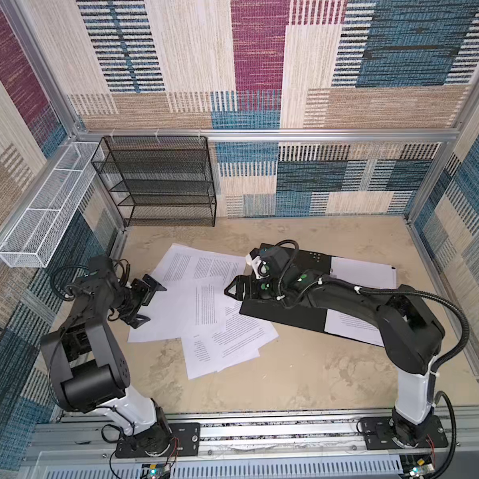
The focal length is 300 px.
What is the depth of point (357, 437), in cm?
76.2
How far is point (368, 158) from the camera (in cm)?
107.6
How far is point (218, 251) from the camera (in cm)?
112.4
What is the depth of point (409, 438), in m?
0.658
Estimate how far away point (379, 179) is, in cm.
113.7
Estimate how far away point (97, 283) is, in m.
0.621
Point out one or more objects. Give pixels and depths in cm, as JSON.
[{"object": "white wire mesh tray", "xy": [79, 164], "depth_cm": 91.5}, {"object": "black wire mesh file rack", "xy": [153, 180], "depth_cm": 112.3}]
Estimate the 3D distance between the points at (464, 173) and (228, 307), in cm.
86.2
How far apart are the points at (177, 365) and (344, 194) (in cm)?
86.1
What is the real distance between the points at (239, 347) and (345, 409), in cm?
33.4
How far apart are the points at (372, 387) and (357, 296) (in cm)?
40.5
